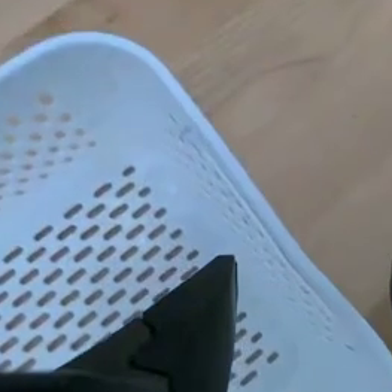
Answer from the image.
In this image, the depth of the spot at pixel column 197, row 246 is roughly 0.200 metres.
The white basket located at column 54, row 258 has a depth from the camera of 0.201 metres.
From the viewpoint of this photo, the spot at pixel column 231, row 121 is 0.208 metres away.
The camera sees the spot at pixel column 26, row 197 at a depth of 0.198 metres.
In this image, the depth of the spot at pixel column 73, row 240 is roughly 0.200 metres.
